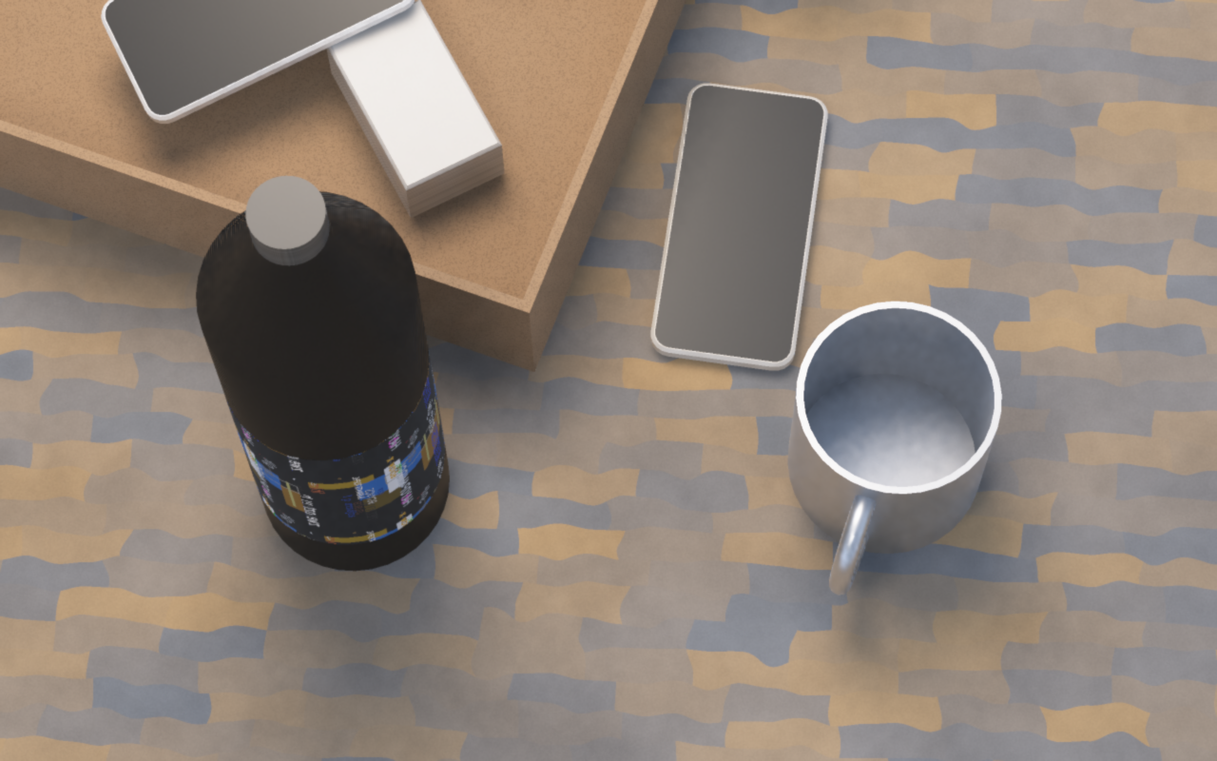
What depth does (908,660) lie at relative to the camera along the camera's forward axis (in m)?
1.432

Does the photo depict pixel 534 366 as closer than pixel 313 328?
No

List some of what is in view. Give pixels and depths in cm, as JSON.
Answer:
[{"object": "phone", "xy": [740, 227], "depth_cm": 150.0}, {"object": "mug", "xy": [891, 429], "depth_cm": 146.8}]

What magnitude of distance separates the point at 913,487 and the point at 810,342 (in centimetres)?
13.9

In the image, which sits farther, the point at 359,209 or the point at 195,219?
the point at 195,219

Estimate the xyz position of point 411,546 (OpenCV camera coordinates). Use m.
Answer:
(-0.091, 0.076, 1.446)

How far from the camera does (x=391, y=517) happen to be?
139.5cm

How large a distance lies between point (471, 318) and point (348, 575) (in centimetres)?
13.1

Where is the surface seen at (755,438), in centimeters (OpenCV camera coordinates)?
(6.9, 2.7, 147.1)

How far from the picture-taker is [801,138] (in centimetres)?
151.6

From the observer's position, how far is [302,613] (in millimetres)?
1443

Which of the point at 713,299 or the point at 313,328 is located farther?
the point at 713,299

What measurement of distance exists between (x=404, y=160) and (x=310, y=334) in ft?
0.930

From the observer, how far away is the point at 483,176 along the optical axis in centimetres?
150.7

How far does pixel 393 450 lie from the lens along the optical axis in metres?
1.324

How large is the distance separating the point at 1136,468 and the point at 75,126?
536 millimetres

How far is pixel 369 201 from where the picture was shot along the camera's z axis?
1512mm

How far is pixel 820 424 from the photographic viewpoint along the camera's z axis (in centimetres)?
146.9
